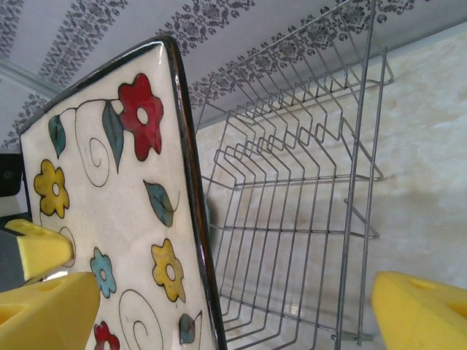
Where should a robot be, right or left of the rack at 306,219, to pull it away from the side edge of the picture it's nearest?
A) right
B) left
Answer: B
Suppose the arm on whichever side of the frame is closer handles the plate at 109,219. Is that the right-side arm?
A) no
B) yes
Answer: A
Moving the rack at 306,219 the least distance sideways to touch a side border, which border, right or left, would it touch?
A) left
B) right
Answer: B
